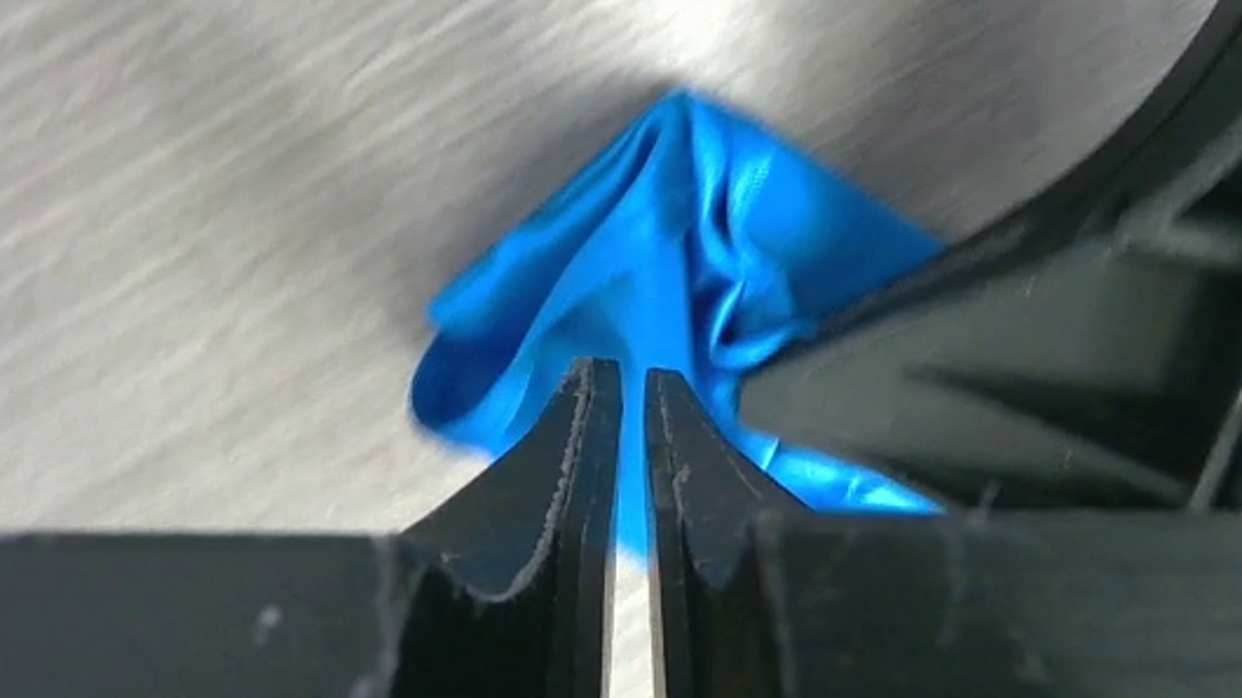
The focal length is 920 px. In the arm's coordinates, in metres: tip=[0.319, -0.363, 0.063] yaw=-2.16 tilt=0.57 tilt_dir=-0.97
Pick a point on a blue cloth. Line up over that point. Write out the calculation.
Blue cloth: at (701, 244)
Where the gripper would land: (592, 307)
Gap right in the image: about 0.021 m
Gap up in the image: about 0.012 m
Image right, in the arm's axes = (cos(yaw), sin(yaw)) = (cos(-2.16), sin(-2.16)) = (-0.556, -0.831)
Image up, in the arm's axes = (-sin(yaw), cos(yaw)) = (0.831, -0.556)
Move = gap right * image right + gap up * image up = 0.021 * (-0.556, -0.831) + 0.012 * (0.831, -0.556) = (-0.002, -0.024) m
Target = tip + move = (0.319, -0.363) + (-0.002, -0.024) = (0.317, -0.387) m
Distance to move = sqrt((-0.002)^2 + (-0.024)^2) = 0.024 m
Lined up before the move (within 0.02 m)? 0.024 >= 0.02, so no
